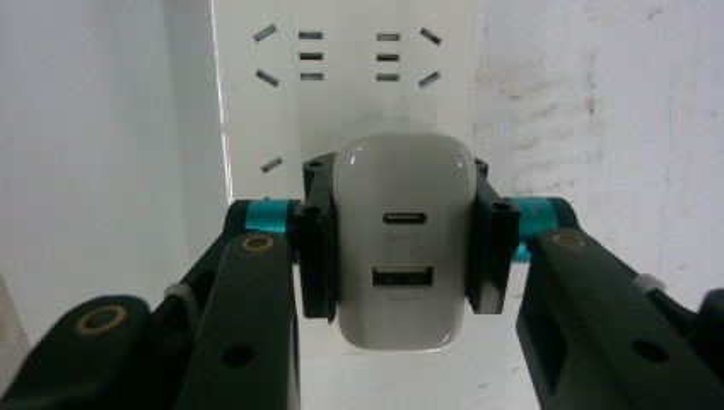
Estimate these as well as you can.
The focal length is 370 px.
how much further is the spot at pixel (528, 193) than the spot at pixel (74, 115) from the cam Answer: Around 0.027 m deeper.
how much farther is the spot at pixel (103, 58) compared to the white USB charger at (403, 248) Answer: Estimated 0.051 m.
Does the spot at pixel (436, 87) lie farther from the camera than the spot at pixel (562, 152)? (yes/no) Answer: no
Between the white USB charger at (403, 248) and the spot at pixel (528, 193), what's the distance? Answer: 0.106 m or so.
which one closer to camera, the spot at pixel (608, 76) or the spot at pixel (374, 217)? Answer: The spot at pixel (374, 217) is nearer.
